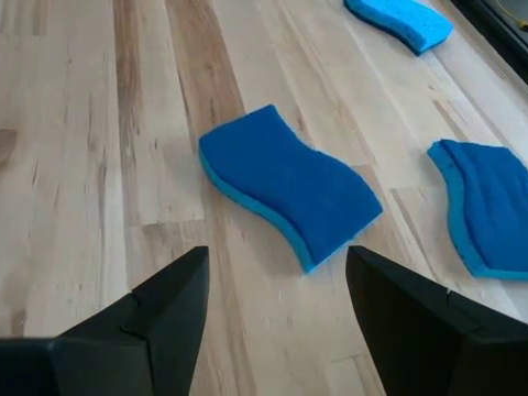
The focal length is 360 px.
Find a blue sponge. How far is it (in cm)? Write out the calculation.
Location: (293, 185)
Edges: (227, 123), (348, 240)
Span in the image = √((348 - 227)² + (240 - 123)²) = 168 px
True span ≈ 10.4 cm
Depth = focal length · true span / span in the image = 360 · 10.4 / 168 = 22.3 cm
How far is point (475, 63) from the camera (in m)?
0.375
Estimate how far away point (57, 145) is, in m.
0.210
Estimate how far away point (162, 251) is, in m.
0.187
